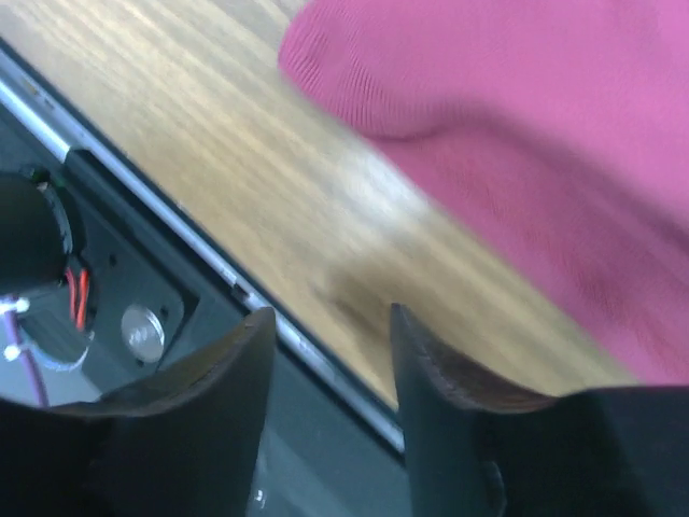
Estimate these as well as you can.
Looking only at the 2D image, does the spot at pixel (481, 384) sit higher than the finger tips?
No.
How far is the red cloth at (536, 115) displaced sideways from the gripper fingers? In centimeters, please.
That's 6.3 cm right.
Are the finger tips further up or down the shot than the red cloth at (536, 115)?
The finger tips are further down in the shot.
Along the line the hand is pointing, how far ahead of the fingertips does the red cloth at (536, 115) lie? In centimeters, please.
Estimated 3.5 cm.
